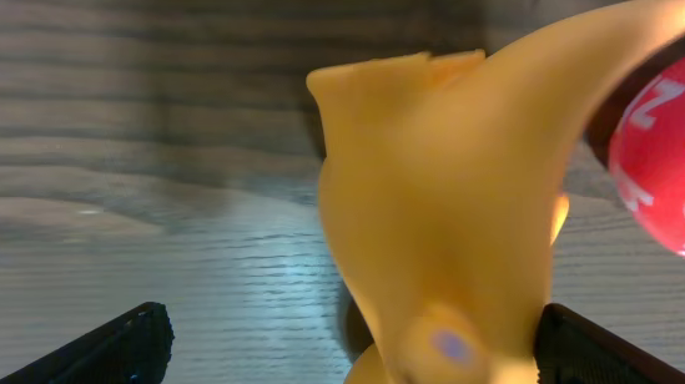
To center the yellow toy at x=444, y=277 on the tool axis, the gripper moves 2.2 cm right and 1.6 cm up.
Depth aside, aligning with the red ball at x=676, y=139 needs a move of 8.0 cm right and 3.9 cm up.
Along the tool axis, the red ball at x=676, y=139 sits beyond the tool tip by 2.1 cm.
